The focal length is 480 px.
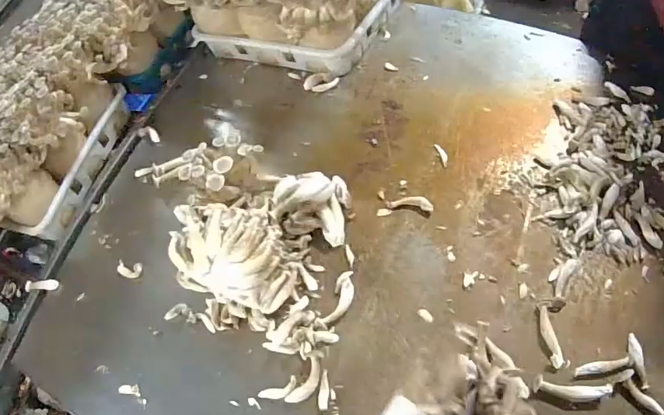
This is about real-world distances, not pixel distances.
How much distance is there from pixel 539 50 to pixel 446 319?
2.199ft

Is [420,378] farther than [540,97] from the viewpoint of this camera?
No

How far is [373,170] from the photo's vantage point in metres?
0.864

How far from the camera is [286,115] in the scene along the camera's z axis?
98.6 cm

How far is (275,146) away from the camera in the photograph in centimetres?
95.7

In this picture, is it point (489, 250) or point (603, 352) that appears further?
point (489, 250)

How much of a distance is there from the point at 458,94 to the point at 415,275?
1.285 feet

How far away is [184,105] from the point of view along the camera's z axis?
42.98 inches

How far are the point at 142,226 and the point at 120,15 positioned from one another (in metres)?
0.516

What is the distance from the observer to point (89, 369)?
2.543 feet

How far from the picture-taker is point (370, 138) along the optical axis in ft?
2.950

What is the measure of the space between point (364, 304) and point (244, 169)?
32.6cm

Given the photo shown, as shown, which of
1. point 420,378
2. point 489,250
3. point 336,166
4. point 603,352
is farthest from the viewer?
point 336,166

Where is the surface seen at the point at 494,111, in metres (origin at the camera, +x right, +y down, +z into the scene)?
(0.316, -0.196, 0.882)

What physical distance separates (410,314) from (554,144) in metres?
0.434

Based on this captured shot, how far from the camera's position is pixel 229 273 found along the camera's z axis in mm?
680

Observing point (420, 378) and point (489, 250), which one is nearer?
point (420, 378)

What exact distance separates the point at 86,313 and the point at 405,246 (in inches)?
24.24

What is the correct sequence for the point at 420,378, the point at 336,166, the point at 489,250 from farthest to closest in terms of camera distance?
the point at 336,166, the point at 489,250, the point at 420,378

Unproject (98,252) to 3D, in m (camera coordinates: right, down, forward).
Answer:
(-0.484, 0.080, 0.902)

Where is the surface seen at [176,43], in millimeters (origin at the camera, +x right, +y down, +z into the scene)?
(-392, -441, 1149)

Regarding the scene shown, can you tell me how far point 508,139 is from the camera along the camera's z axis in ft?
2.782

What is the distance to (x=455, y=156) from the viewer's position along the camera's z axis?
2.794 feet
